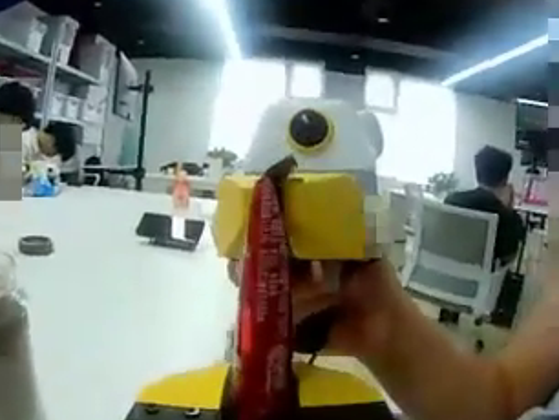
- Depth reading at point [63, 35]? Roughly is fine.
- 3.2 m
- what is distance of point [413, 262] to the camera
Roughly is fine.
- 2.2 m
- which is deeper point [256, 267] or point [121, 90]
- point [121, 90]
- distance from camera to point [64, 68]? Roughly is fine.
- 3.3 m
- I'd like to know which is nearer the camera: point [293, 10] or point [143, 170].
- point [143, 170]
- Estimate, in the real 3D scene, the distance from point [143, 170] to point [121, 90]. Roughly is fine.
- 0.5 m
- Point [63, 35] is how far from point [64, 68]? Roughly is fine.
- 0.3 m
